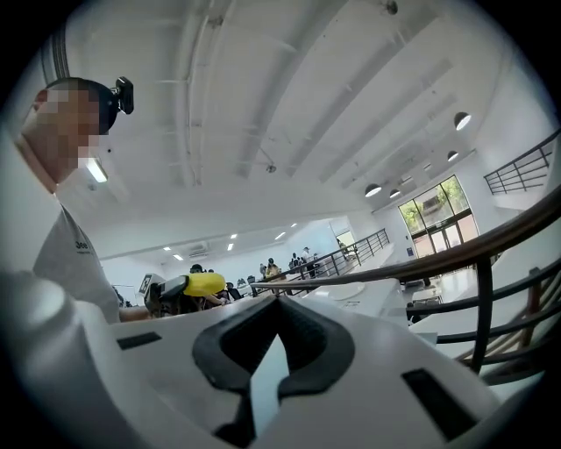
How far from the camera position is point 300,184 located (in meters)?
3.758

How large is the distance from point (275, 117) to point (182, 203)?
227.0 cm

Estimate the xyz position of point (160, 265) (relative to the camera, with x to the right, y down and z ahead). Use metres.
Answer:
(-5.283, 1.756, 4.611)

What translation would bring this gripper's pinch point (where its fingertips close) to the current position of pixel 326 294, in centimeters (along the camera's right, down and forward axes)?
(20.9, 24.1, 40.9)

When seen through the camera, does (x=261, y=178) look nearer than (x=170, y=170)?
No

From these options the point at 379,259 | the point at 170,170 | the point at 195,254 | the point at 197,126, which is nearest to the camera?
the point at 197,126

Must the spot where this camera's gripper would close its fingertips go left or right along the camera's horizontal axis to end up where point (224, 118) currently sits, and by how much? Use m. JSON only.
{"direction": "left", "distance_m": 0.818}

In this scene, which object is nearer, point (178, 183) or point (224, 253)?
point (178, 183)

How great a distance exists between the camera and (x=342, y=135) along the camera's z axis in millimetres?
2606

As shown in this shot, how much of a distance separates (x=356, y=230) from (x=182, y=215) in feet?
17.197

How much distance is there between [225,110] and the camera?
58.44 inches

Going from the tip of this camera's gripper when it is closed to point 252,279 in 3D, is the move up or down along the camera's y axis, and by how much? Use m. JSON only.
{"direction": "down", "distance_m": 2.425}

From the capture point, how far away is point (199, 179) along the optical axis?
2.277 metres

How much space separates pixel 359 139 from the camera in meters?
2.804

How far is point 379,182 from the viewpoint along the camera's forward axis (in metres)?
4.884

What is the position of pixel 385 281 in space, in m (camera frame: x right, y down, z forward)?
(0.386, 0.202, 0.388)

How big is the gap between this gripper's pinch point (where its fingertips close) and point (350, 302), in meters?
0.383

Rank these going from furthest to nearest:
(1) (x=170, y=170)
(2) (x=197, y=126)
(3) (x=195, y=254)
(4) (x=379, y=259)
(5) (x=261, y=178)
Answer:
(3) (x=195, y=254), (4) (x=379, y=259), (5) (x=261, y=178), (1) (x=170, y=170), (2) (x=197, y=126)

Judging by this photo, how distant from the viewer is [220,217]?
245.5 cm

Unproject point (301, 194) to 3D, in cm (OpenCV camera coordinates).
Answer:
(63.0, -88.9, 363.5)

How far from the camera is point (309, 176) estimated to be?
13.002ft

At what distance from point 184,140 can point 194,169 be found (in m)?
0.599

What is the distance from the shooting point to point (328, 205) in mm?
3932

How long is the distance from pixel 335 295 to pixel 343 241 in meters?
5.304

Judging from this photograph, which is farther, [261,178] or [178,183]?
[261,178]

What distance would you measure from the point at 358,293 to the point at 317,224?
514.7 cm

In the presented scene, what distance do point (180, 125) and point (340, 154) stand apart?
3.714 m
